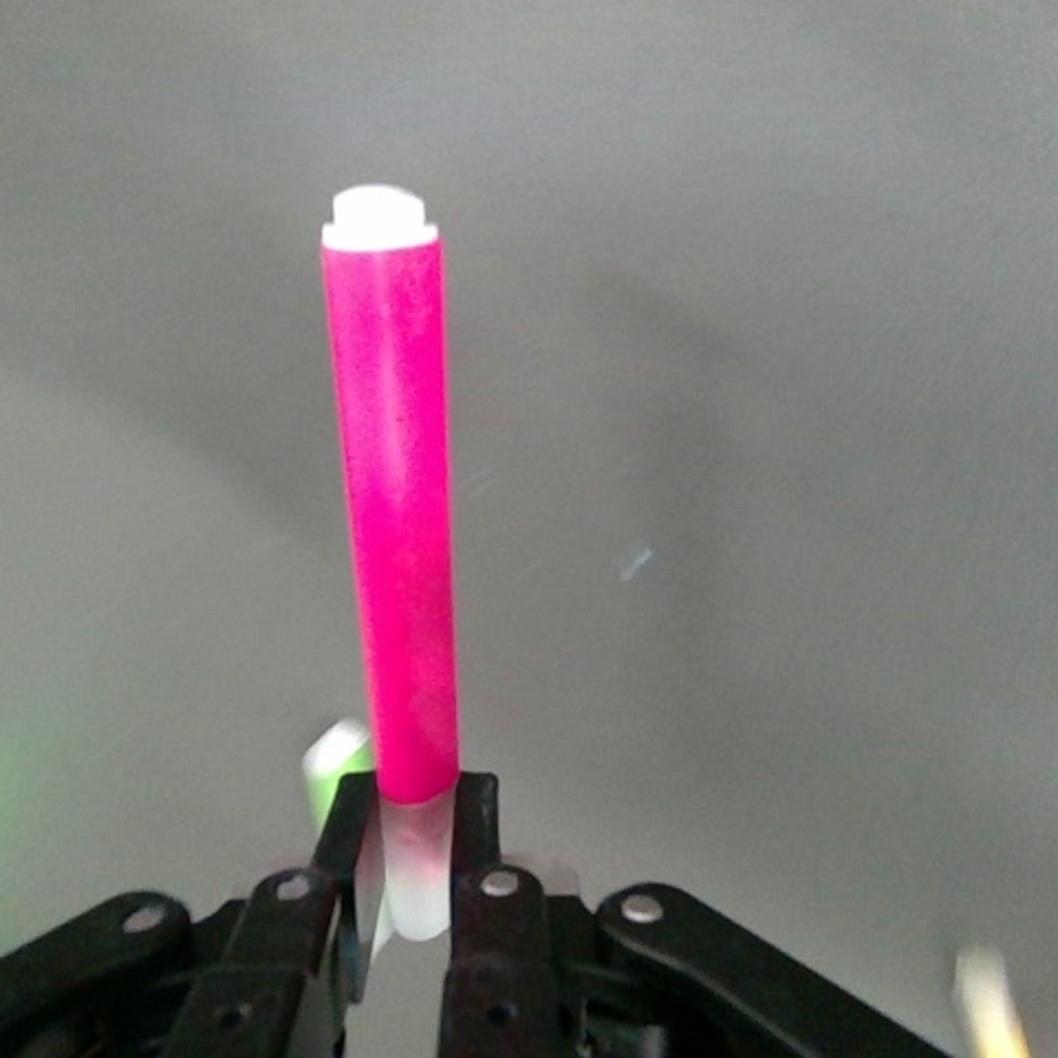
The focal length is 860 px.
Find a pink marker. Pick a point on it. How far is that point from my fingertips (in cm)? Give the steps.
Where the fingertips would meet: at (420, 861), depth: about 16.4 cm
Pink marker: at (382, 254), depth: about 9.4 cm
Ahead = object depth - fingertip depth = 9.4 - 16.4 = -7.0 cm
Right of the fingertips: about 0.0 cm
Down from the fingertips: about -9.4 cm
Distance = sqrt(ahead^2 + right^2 + down^2) = sqrt((-7.0)^2 + 0.0^2 + (-9.4)^2) = 11.7 cm
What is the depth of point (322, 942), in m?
0.11
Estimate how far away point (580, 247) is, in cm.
20.7
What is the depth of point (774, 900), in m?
0.32
